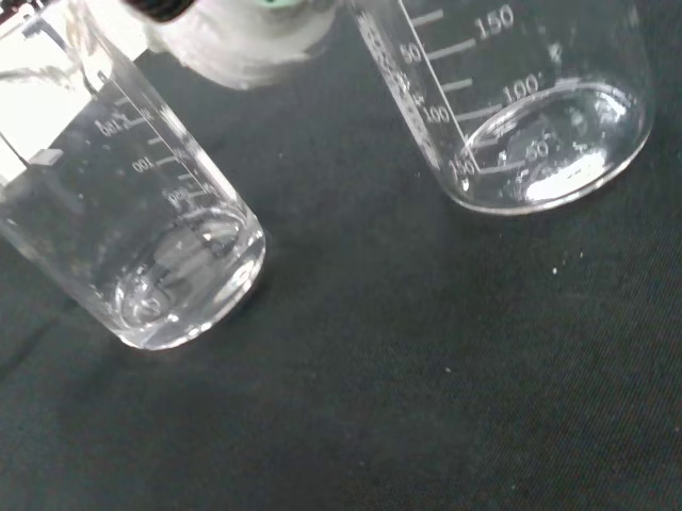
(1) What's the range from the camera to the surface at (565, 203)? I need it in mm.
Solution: 178 mm
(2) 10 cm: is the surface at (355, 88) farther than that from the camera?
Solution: yes
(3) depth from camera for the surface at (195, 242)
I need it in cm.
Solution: 22.8 cm
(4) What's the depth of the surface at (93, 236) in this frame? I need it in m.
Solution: 0.212 m
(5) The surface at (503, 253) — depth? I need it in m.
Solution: 0.176 m
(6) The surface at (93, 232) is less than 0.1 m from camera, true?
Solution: no
